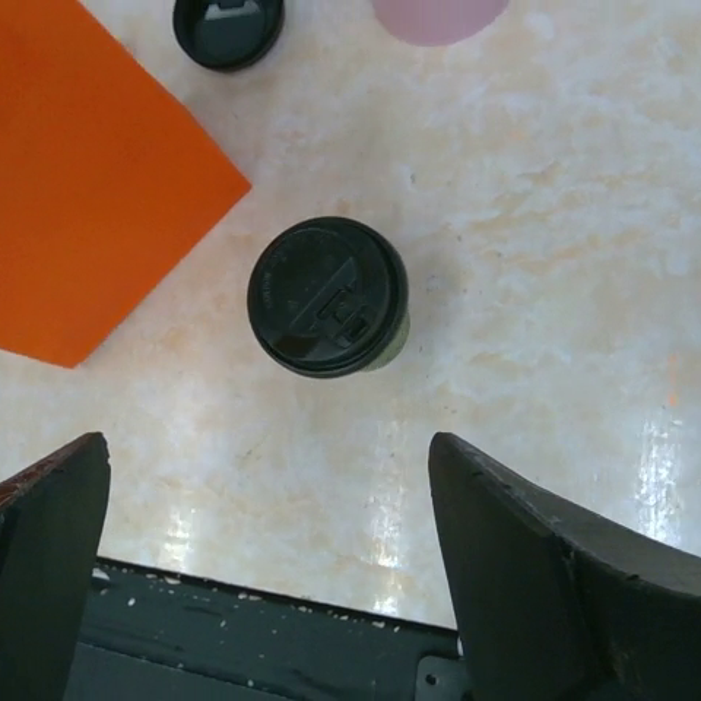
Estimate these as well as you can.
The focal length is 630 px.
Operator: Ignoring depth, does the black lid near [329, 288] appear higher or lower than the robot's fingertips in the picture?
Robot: higher
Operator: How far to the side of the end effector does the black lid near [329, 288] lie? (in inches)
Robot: 1 inch to the right
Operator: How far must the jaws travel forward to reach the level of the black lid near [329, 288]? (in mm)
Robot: ~165 millimetres
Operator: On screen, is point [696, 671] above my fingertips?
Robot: no
